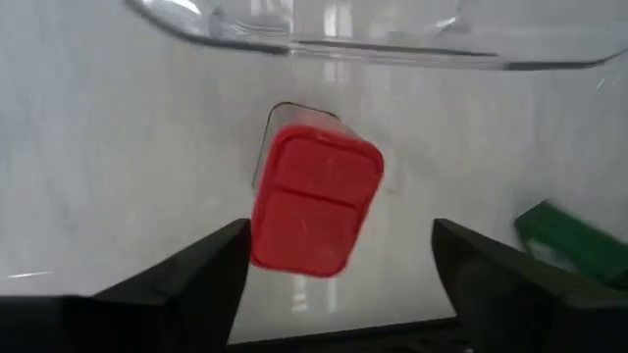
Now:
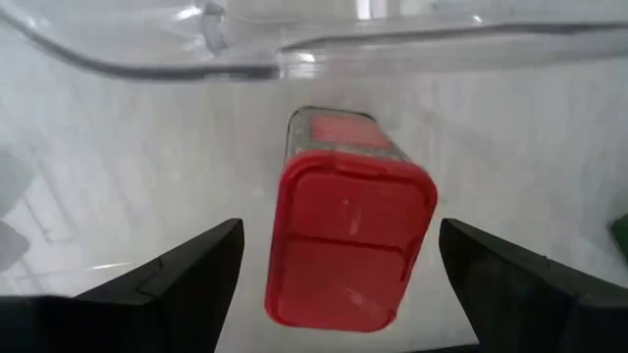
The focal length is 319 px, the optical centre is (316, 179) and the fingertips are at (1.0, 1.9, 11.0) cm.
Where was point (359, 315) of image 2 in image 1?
[318, 259]
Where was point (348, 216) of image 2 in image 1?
[320, 175]
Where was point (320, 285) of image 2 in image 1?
[293, 231]
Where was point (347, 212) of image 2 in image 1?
[318, 172]
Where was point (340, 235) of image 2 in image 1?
[311, 190]
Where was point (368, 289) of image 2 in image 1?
[327, 237]
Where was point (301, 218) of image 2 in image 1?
[285, 173]
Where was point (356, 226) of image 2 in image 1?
[325, 184]
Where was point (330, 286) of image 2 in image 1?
[300, 232]
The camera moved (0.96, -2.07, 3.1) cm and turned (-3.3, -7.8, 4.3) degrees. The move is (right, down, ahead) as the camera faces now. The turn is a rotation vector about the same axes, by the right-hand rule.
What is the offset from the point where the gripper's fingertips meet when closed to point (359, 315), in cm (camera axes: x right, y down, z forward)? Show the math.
Same point in image 1: (318, 259)
Lens distortion: small
Without the rotation = (318, 259) rotated by (3.3, 7.8, -4.3) degrees = (367, 239)
Disparity in y = 239 - 315 = -76 px
Pixels from centre = 239 - 179 = 60 px
Depth = (focal length × move down - pixels from centre × move ahead) / disparity = (319 × (-2.07) - 60 × 3.1) / (-76) = (-660.33 - 186) / (-76) = -846.33 / (-76) = 11.1 cm
Right of the camera = (x - centre x) × depth / focal length = (359 - 316) × 11.1 / 319 = 1.5 cm
Down from the camera = (y - centre y) × depth / focal length = (315 - 179) × 11.1 / 319 = 4.7 cm
From the fingertips = (right, down, depth) - fingertips = (1.5, 4.7, 11.1) - (1.0, 1.9, 11.0) = (0.5, 2.8, 0.1) cm
Would the fingertips close on that exact spot? no
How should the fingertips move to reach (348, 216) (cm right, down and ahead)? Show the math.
Same point in image 1: (320, 175)
Lens distortion: small
Without the rotation = (320, 175) rotated by (3.3, 7.8, -4.3) degrees = (363, 154)
Disparity in y = 154 - 216 = -62 px
Pixels from centre = 154 - 179 = -25 px
Depth = (focal length × move down - pixels from centre × move ahead) / disparity = (319 × (-2.07) - (-25) × 3.1) / (-62) = (-660.33 - (-77.5)) / (-62) = -582.83 / (-62) = 9.4 cm
Right of the camera = (x - centre x) × depth / focal length = (348 - 316) × 9.4 / 319 = 0.9 cm
Down from the camera = (y - centre y) × depth / focal length = (216 - 179) × 9.4 / 319 = 1.1 cm
From the fingertips = (right, down, depth) - fingertips = (0.9, 1.1, 9.4) - (1.0, 1.9, 11.0) = (-0.1, -0.8, -1.6) cm
Would the fingertips close on that exact spot? maybe
